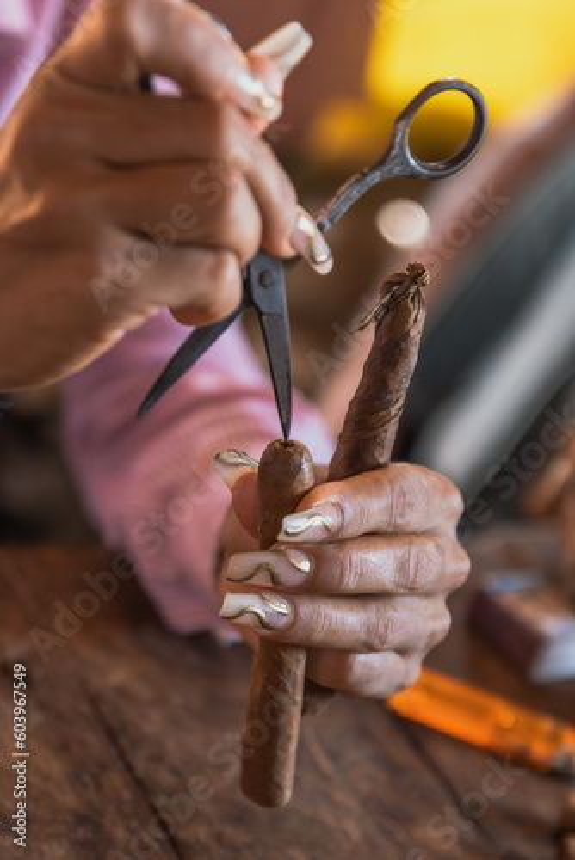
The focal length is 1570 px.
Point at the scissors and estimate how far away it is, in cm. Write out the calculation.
Pixel: (327, 215)
Endpoints: (142, 415), (472, 88)
Span in pixels = √((472 - 142)² + (415 - 88)²) = 465 px
Physical span ≈ 15.0 cm
Depth = focal length × physical span / span in pixels = 1570 × 15.0 / 465 = 50.6 cm
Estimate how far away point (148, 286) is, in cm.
45.9
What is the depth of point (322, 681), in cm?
55.5
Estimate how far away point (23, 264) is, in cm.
48.1
